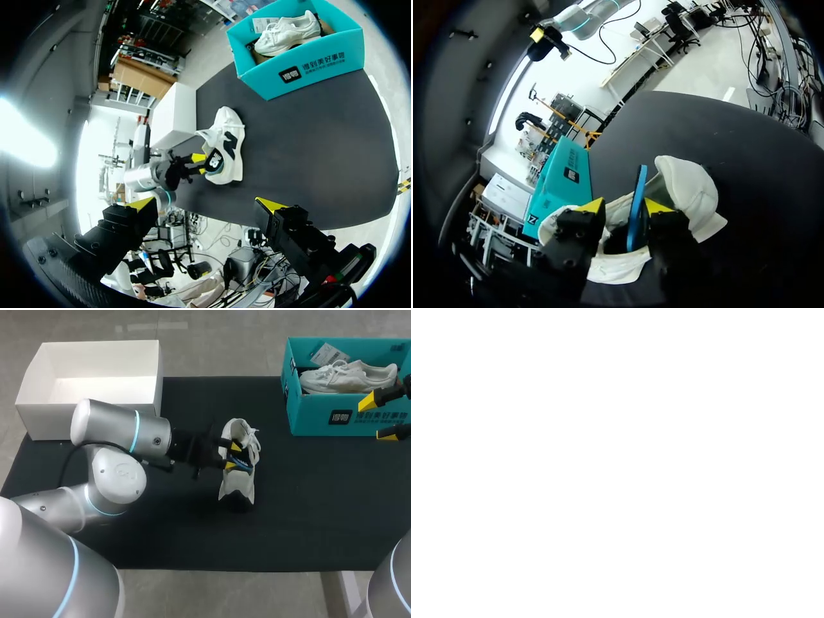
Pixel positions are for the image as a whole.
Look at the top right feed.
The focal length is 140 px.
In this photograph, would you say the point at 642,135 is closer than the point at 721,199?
No

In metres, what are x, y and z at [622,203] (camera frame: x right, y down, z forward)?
(0.001, 0.060, 0.149)

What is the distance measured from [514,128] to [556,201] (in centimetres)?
333.5

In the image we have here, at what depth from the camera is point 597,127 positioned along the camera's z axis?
10.506 ft

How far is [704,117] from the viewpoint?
0.23m

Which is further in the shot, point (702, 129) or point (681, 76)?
point (681, 76)

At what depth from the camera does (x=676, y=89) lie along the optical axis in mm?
1805

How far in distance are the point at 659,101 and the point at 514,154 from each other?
3.72 metres

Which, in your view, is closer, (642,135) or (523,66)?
(642,135)

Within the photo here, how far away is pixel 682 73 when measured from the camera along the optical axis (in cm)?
188.6

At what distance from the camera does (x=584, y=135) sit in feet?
10.01

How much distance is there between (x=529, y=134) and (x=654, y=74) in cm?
328.5

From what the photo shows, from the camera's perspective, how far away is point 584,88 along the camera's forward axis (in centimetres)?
266.8

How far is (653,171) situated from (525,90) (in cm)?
331.4

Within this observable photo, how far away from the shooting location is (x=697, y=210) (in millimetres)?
92

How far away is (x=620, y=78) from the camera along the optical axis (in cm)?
279.4

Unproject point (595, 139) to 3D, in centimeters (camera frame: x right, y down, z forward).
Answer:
(-53.8, -23.7, 272.9)
